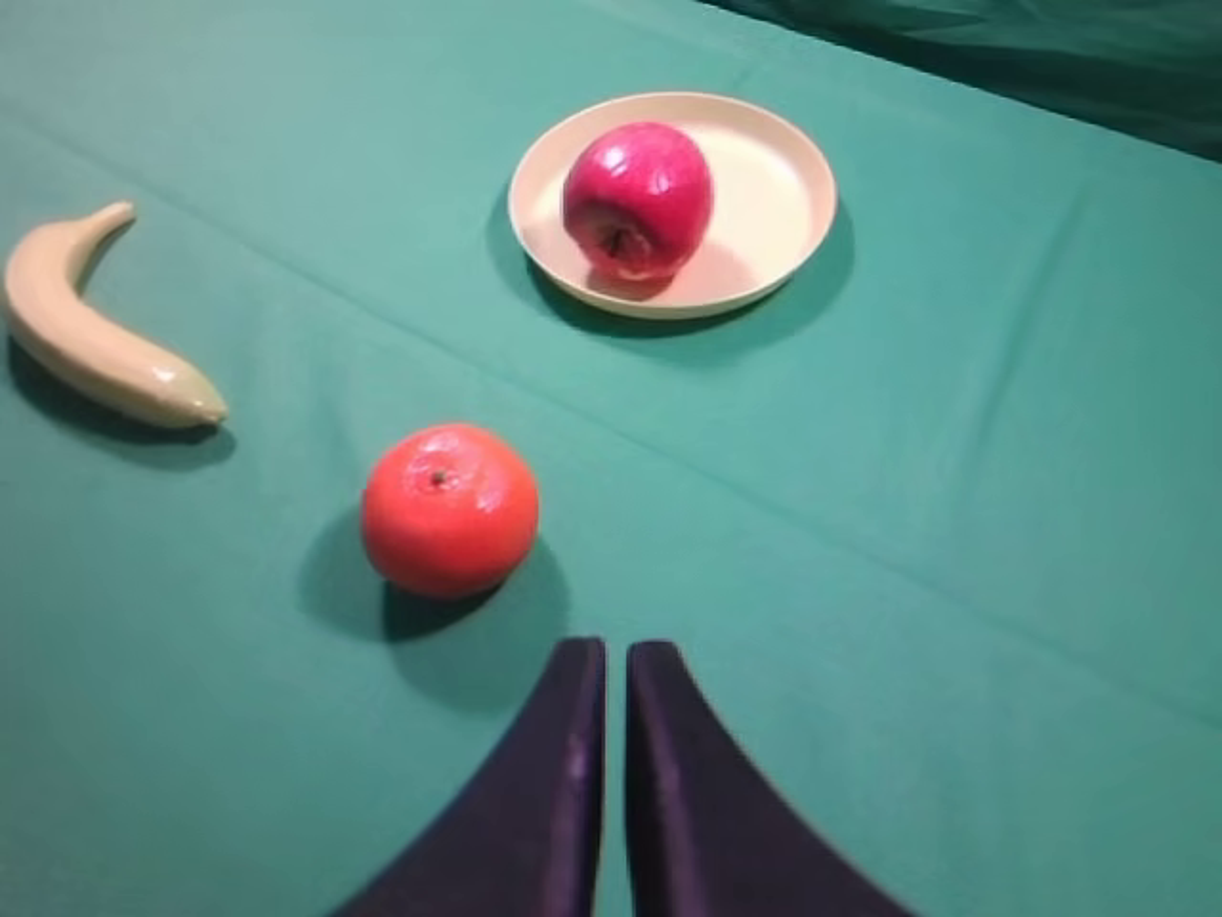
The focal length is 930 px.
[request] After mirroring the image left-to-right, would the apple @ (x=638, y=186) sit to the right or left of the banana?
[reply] Left.
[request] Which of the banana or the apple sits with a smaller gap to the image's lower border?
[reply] The banana.
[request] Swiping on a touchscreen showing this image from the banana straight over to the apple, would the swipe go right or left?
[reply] Right.
